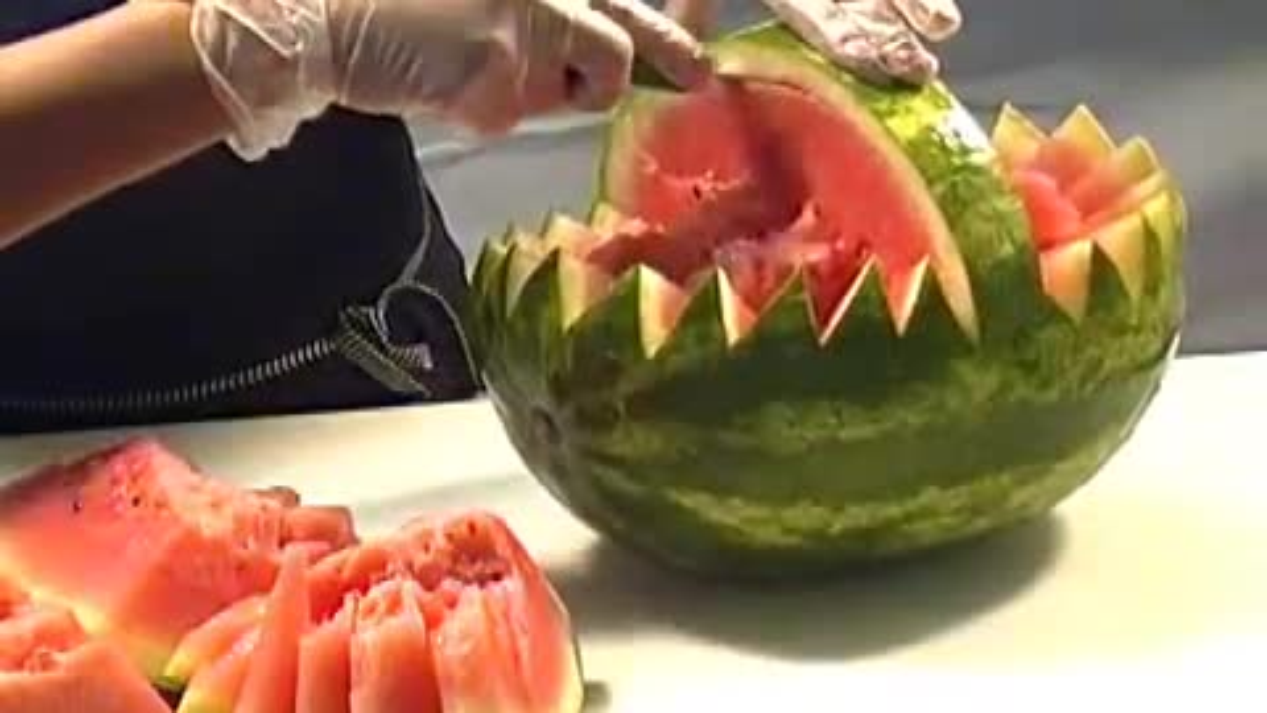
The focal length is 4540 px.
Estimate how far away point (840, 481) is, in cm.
211.0
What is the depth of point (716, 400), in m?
2.100
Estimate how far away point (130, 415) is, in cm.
259.3
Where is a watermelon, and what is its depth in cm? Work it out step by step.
Position in the image: (830, 315)
Edge pixels: (481, 363), (1178, 273)
Span in pixels = √((1178 − 481)² + (363 − 273)²) = 703 px
Real span ≈ 33.0 cm
Distance = focal length × real span ÷ span in pixels = 4540 × 33.0 ÷ 703 = 213.1 cm
